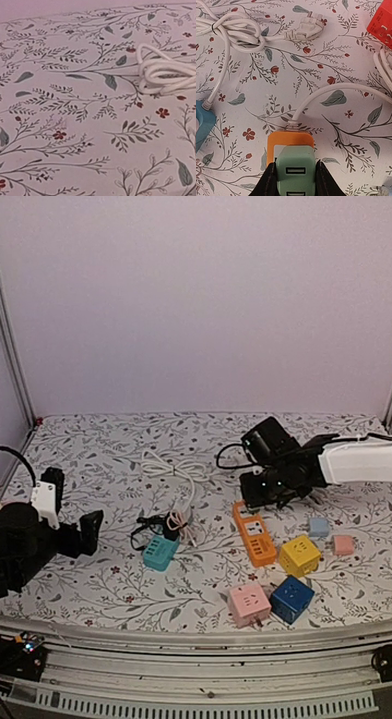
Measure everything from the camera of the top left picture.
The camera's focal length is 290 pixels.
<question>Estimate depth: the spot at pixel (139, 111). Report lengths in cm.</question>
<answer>~35.3 centimetres</answer>
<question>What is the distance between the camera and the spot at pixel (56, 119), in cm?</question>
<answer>~35.2 centimetres</answer>
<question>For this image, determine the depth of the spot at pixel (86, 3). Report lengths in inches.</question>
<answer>~22.8 inches</answer>
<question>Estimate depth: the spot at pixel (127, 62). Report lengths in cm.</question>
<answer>~43.2 centimetres</answer>
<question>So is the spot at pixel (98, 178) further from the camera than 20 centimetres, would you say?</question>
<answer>Yep</answer>
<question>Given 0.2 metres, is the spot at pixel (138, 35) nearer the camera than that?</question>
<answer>Nope</answer>
